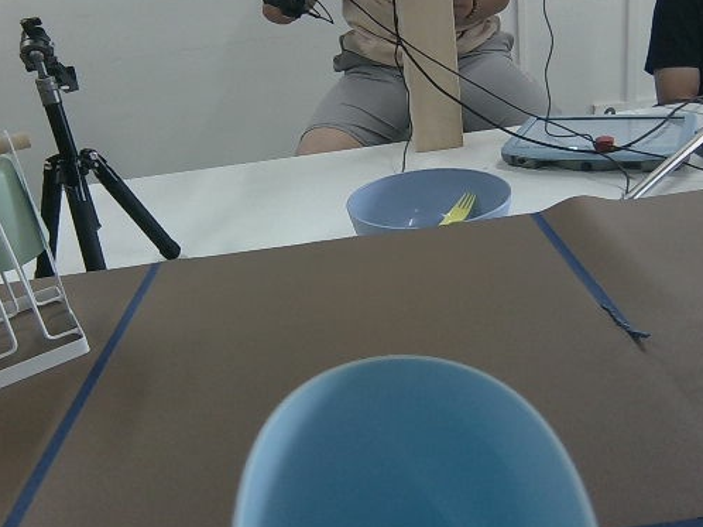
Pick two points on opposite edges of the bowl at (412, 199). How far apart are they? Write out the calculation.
True size ≈ 19.5 cm
Opposite edges: (348, 209), (509, 187)
Size in the image = √((509 - 348)² + (209 - 187)²) = 162 px
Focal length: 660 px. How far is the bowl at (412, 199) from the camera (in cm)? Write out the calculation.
Distance = focal length · true size / size in the image = 660 · 19.5 / 162 = 79.4 cm
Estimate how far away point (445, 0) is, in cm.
117.3
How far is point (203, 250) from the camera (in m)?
0.955
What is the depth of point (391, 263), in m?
0.617
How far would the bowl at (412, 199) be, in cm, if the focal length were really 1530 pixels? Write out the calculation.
Distance = focal length · true size / size in the image = 1530 · 19.5 / 162 = 184.2 cm
